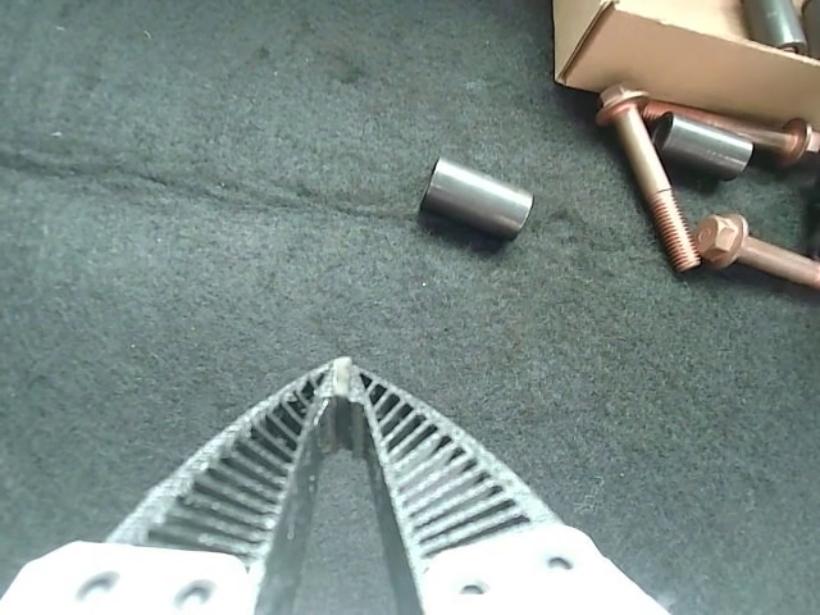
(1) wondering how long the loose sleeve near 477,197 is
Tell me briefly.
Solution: My estimate is 3.3 cm.
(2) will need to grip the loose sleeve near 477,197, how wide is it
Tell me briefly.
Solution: Probably around 1.7 cm.
